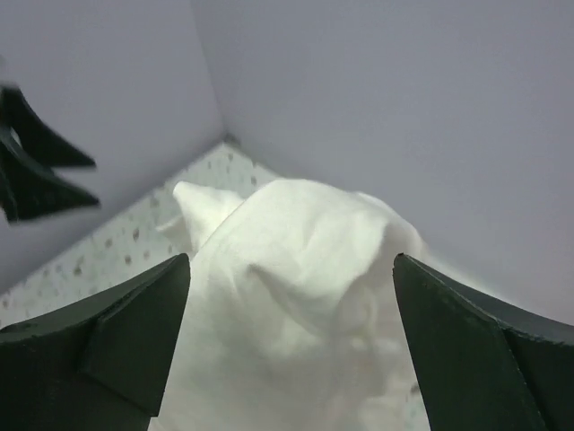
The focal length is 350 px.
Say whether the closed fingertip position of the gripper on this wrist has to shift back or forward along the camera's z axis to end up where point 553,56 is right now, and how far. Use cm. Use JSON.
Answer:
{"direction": "forward", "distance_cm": 19.5}

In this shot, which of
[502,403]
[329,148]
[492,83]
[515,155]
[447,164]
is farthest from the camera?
[329,148]

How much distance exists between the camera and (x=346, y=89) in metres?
0.56

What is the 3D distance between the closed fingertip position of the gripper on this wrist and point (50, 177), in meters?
0.33

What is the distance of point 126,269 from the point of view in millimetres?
722

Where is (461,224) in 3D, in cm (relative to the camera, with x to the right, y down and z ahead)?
(27.1, 0.6, 56.9)

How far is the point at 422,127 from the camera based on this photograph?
0.51 m

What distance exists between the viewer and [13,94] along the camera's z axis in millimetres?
387

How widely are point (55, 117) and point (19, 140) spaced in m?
0.29

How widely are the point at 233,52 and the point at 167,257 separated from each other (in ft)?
1.45

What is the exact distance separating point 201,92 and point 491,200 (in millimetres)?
689

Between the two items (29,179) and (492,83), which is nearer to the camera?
(29,179)

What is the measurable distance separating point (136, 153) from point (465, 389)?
860 millimetres

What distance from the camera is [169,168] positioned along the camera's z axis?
0.90 m

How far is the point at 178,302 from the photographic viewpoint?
13.4 cm

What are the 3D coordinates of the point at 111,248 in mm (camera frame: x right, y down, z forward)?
(-397, 59, 763)

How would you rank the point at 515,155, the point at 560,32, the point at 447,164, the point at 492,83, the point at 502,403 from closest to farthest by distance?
1. the point at 502,403
2. the point at 560,32
3. the point at 492,83
4. the point at 515,155
5. the point at 447,164

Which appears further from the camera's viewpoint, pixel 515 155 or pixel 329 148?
pixel 329 148

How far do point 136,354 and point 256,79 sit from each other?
27.67 inches

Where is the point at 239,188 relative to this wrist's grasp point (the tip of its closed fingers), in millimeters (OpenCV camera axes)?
(-127, -96, 689)

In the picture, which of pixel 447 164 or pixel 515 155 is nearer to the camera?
pixel 515 155

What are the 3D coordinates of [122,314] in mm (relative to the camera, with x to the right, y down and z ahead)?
(-45, 24, 91)

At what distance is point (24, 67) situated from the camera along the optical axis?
1.926 feet

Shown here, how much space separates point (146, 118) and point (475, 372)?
0.85 m

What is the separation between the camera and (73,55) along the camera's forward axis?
24.77 inches

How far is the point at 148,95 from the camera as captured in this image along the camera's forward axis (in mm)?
768

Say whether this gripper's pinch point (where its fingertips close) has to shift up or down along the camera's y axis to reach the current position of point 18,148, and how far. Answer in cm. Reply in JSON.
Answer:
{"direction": "up", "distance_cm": 8.7}
